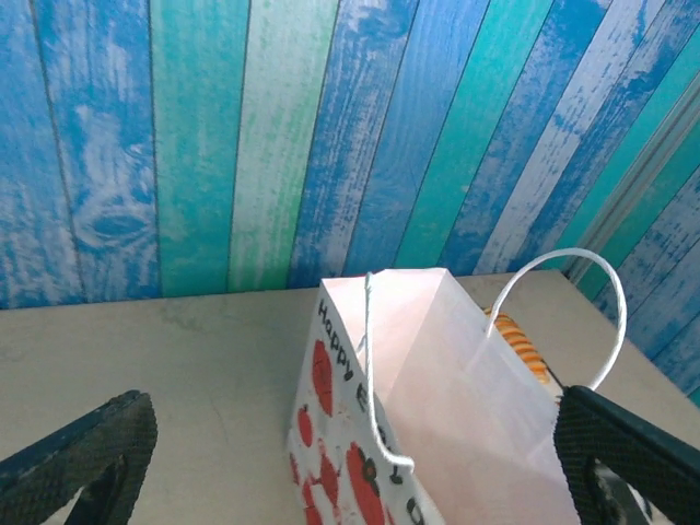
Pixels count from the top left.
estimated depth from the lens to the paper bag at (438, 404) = 36 cm
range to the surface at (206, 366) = 54 cm
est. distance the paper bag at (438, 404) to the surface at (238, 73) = 40 cm
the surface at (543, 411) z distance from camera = 27 cm
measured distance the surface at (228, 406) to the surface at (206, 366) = 6 cm
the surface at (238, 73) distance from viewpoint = 48 cm
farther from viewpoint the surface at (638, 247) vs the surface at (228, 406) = the surface at (638, 247)
